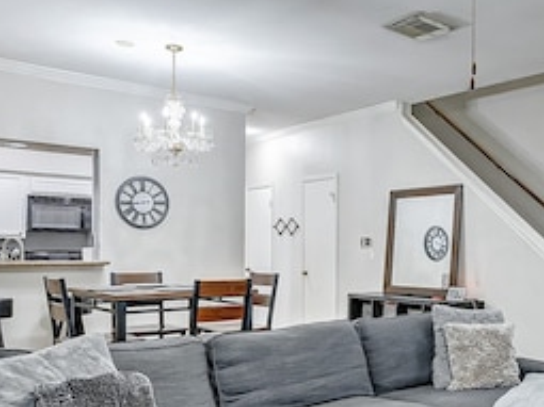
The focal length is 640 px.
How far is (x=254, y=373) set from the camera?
298 cm

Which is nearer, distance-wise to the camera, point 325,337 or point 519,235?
point 325,337

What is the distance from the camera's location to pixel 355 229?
7.16m

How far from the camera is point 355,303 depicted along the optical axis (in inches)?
264

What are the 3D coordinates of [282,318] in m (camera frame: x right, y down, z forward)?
(0.17, 1.48, 8.16)

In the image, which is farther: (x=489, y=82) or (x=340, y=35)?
(x=489, y=82)

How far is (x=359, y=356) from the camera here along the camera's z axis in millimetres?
3311

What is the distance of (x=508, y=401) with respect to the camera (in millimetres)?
2712

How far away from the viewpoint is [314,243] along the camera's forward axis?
7814 millimetres

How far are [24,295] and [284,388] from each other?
339 centimetres

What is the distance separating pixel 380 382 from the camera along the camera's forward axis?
3.33m

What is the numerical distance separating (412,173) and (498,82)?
1374 millimetres

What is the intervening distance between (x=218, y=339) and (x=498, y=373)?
4.94ft

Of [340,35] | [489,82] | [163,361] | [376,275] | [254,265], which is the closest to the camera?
[163,361]

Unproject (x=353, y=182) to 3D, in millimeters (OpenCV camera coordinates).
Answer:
(944, -236, 7216)

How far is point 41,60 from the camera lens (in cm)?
565

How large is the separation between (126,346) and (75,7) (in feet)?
7.82

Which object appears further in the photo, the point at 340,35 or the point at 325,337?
the point at 340,35

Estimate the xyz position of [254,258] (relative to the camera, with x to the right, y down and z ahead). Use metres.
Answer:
(-0.19, 0.80, 9.19)

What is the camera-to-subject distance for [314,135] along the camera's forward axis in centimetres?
792

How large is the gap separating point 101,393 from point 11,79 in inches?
159

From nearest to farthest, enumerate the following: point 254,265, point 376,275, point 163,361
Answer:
1. point 163,361
2. point 376,275
3. point 254,265

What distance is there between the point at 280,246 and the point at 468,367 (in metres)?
5.32
